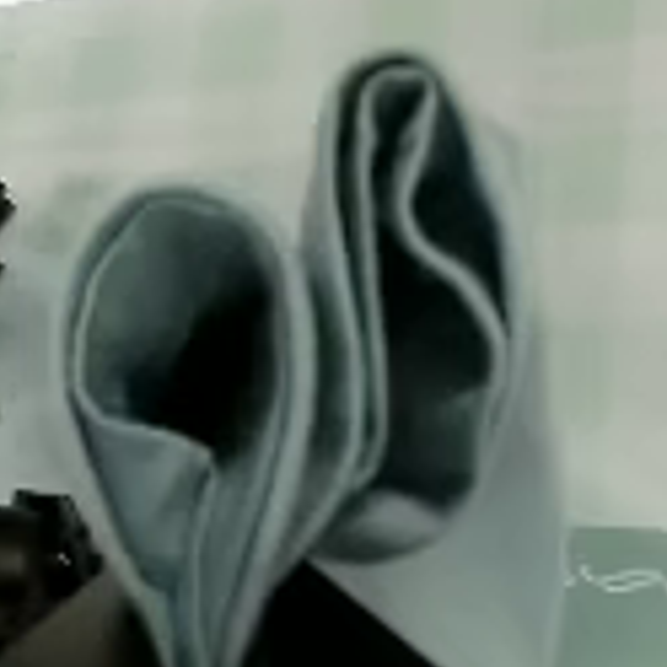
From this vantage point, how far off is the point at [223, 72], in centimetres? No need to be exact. Roughly 57 centimetres.
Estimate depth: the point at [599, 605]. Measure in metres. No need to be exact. I'd say 0.45 metres.
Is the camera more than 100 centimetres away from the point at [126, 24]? Nope
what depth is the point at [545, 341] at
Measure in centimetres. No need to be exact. I'd estimate 48 centimetres.
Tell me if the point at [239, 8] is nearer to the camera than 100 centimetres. Yep
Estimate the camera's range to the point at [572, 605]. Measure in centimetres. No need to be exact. I'd say 45 centimetres.
